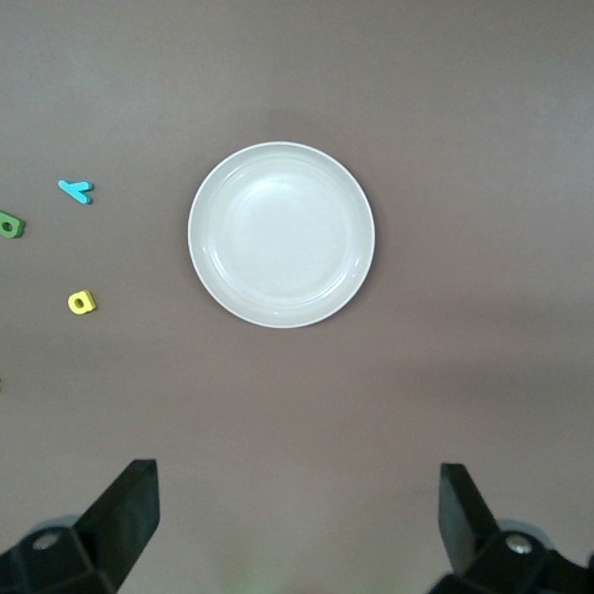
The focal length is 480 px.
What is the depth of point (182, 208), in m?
0.528
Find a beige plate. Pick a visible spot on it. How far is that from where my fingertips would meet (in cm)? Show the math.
Where the fingertips would meet: pixel (303, 473), depth ≈ 16.4 cm
Beige plate: pixel (282, 235), depth ≈ 52.9 cm
Ahead = object depth − fingertip depth = 52.9 − 16.4 = 36.5 cm
Right of the fingertips ≈ -4.6 cm
Down from the fingertips ≈ -12.9 cm
Distance = √(ahead² + right² + down²) = √(36.5² + (-4.6)² + (-12.9)²) = 39.0 cm
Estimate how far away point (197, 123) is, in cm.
50.8
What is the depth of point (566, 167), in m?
0.516
